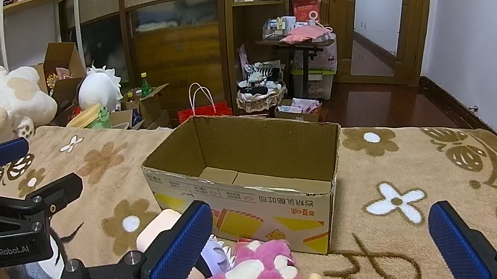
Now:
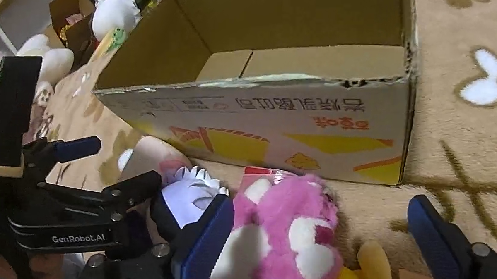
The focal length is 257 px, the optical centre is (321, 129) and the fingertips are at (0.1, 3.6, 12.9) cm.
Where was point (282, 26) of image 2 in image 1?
[262, 161]
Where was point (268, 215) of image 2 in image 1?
[262, 255]
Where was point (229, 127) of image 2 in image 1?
[230, 208]
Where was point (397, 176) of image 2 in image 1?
[326, 248]
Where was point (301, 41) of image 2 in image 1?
[272, 172]
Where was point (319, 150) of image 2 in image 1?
[287, 227]
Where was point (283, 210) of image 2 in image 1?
[270, 252]
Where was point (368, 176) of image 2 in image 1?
[310, 247]
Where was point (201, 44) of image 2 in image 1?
[202, 160]
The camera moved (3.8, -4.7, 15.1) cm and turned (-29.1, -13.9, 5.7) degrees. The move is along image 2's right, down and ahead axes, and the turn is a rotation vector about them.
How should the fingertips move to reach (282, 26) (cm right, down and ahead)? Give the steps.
Match in image 1: (262, 161)
Lens distortion: small
With the camera's turn undone = (262, 161) rotated by (29.1, 13.9, -5.7) degrees = (322, 29)
Parallax in x = 322 - 282 = 40 px
Pixels from centre = 322 - 321 = 1 px
Depth = (focal length · move right - pixels from centre · move ahead) / parallax = (257 · 3.8 - 1 · 15.1) / 40 = (976.6 - 15.1) / 40 = 961.5 / 40 = 24.0 cm
Right of the camera ≈ -3.9 cm
Down from the camera ≈ -10.4 cm
Offset = (right, down, depth) - fingertips = (-3.9, -10.4, 24.0) - (0.1, 3.6, 12.9) = (-4.0, -14.0, 11.1) cm
Between the fingers? no
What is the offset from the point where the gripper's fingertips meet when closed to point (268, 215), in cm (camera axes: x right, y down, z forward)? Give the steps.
Match in image 1: (262, 255)
Lens distortion: too large to triangulate
Depth by eye ≈ 12.9 cm
Right of the camera ≈ -2.8 cm
Down from the camera ≈ 4.6 cm
Offset = (right, down, depth) - fingertips = (-2.8, 4.6, 12.9) - (0.1, 3.6, 12.9) = (-2.9, 1.0, 0.0) cm
Between the fingers? maybe
